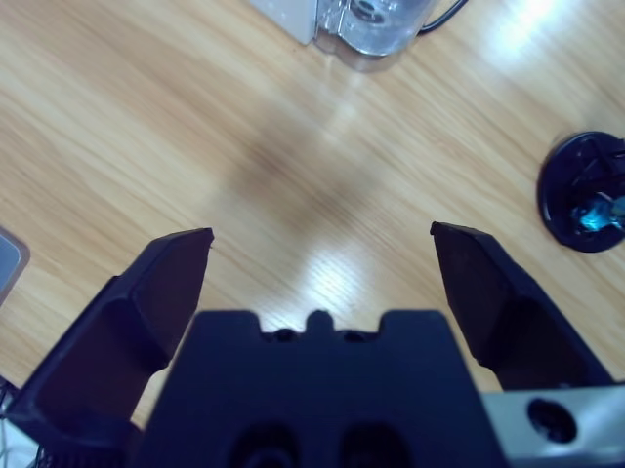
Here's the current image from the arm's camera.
[request] Looking at this photo, what's the depth of point x=548, y=214 (inches)? Roughly is fine. Number only.
[reply] 10
[request] point x=284, y=322 further than 20 inches from cam
(Y/N)
[reply] N
[request] Give me the range from the camera to point x=141, y=25. Answer in inches. Roughly is fine. Number only.
[reply] 9
[request] Please verify whether the lens is less than 5 inches from point x=458, y=44. (Y/N)
[reply] N
[request] is point x=32, y=320 closer than 20 inches to the camera
(Y/N)
[reply] Y
[request] How far into the scene is point x=415, y=163, counting from the camera (inches)? Roughly is fine. Number only.
[reply] 10
